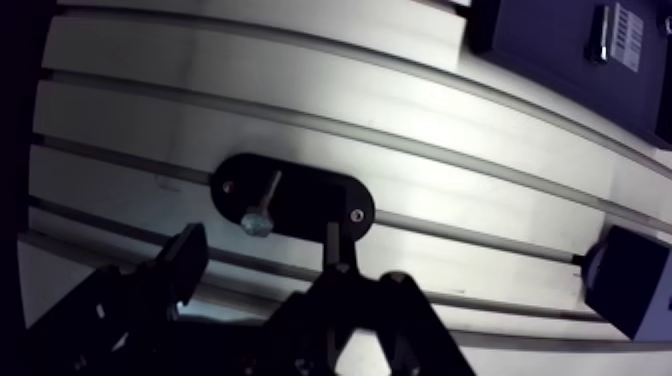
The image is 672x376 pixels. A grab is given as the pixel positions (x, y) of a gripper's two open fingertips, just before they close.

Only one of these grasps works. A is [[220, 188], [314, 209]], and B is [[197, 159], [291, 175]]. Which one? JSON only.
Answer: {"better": "A", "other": "slips"}

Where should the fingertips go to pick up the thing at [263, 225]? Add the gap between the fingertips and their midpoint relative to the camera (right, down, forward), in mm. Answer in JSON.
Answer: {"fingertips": [[232, 197], [296, 199]], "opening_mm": 38, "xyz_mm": [-39, 0, 221]}

